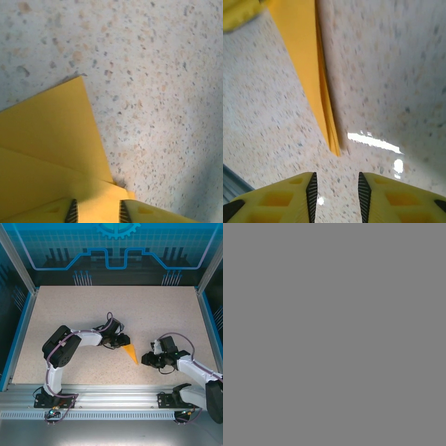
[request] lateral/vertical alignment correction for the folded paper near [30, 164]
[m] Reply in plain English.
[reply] Centering the claw on the folded paper near [30, 164] means moving it 0.02 metres to the left and 0.03 metres up.
